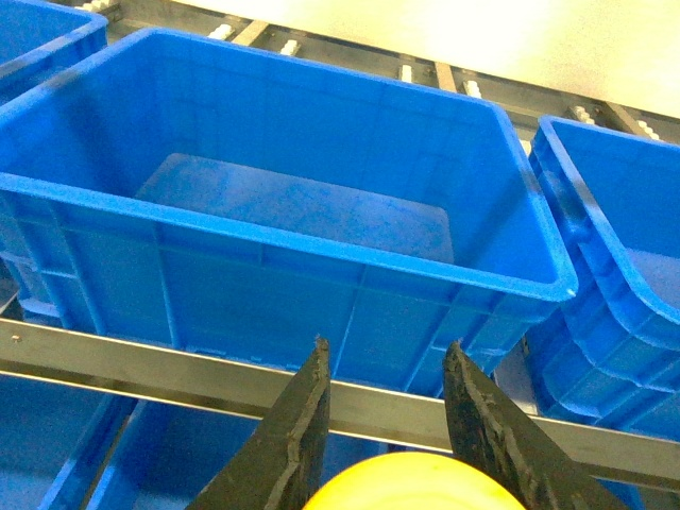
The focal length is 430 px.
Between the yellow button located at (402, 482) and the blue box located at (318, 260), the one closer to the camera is the yellow button.
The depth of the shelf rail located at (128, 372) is 38.1 cm.
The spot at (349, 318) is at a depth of 30.8 cm.
